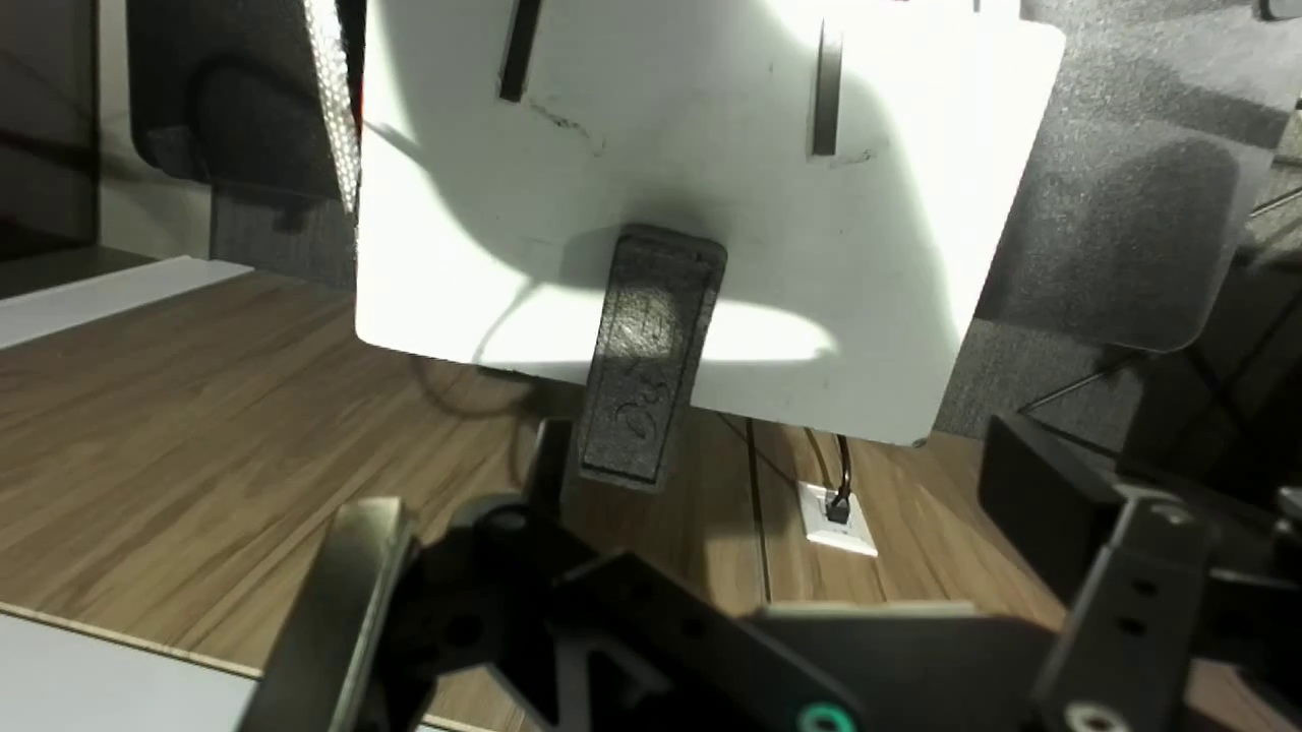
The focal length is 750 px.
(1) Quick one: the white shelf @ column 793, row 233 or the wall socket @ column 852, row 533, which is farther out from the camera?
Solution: wall socket
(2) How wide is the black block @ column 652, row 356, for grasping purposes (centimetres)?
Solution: 5.0
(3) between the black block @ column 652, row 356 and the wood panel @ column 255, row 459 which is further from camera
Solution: wood panel
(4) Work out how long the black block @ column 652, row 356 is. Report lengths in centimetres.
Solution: 12.6
